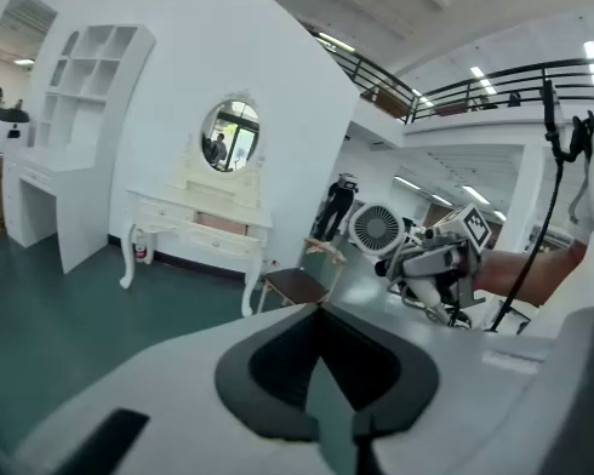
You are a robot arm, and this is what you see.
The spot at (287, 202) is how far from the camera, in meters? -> 1.609
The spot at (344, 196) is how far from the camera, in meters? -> 3.300
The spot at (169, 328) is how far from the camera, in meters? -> 1.060
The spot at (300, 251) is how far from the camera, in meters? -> 1.821
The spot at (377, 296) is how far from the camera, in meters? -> 2.382
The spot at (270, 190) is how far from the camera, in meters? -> 1.533
